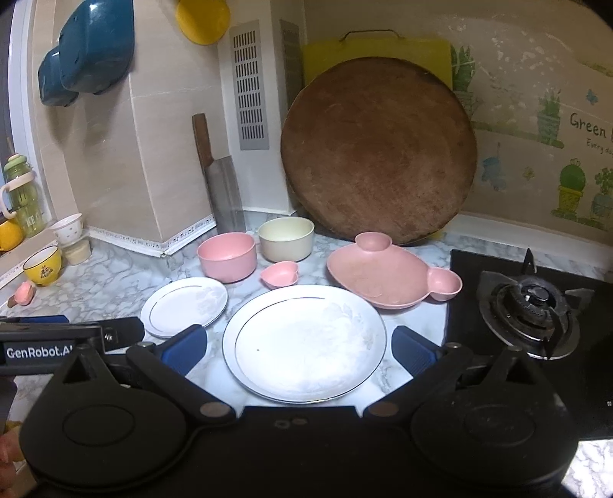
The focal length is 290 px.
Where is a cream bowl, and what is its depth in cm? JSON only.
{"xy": [277, 246], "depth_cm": 52.4}
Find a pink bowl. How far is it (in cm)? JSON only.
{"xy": [235, 258], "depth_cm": 47.8}
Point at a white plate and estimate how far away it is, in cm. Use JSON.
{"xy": [301, 343], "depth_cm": 36.4}
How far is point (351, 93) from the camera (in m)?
0.440
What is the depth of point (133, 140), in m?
0.413
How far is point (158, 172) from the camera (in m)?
0.469
